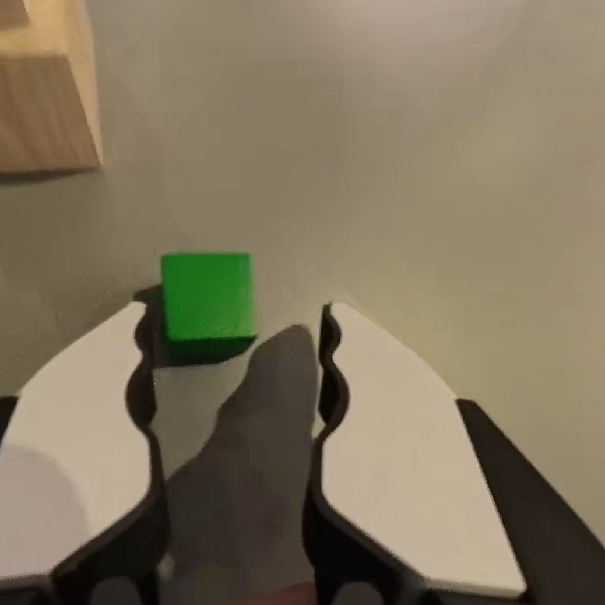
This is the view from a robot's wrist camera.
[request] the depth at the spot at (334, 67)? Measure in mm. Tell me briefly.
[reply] The estimated depth of the spot at (334, 67) from the camera is 189 mm.
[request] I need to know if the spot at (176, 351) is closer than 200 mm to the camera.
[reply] Yes.
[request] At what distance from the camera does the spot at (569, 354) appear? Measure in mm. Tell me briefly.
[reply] The spot at (569, 354) has a depth from the camera of 179 mm.
